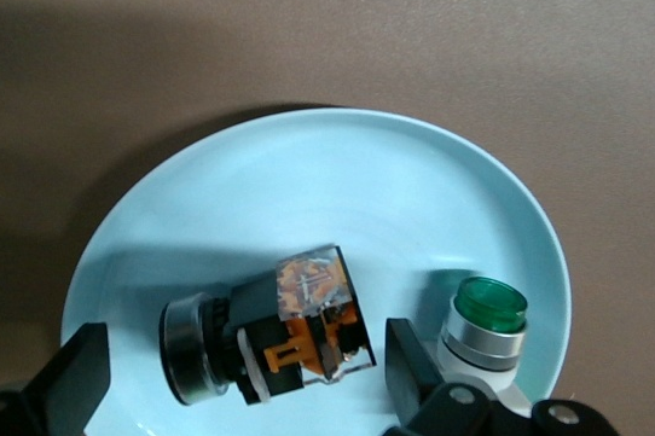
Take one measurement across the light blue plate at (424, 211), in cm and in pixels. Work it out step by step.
Actual size ≈ 17.2 cm
Edges: (75, 273), (567, 273)
Apparent size = 567 - 75 = 492 px
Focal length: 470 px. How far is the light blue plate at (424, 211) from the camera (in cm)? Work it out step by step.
Distance = focal length × actual size / apparent size = 470 × 17.2 / 492 = 16.4 cm
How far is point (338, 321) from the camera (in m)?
0.147
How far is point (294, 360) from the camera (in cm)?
14.5
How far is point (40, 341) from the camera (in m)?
0.180
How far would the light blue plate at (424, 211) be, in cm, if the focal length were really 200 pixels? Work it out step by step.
Distance = focal length × actual size / apparent size = 200 × 17.2 / 492 = 7.0 cm
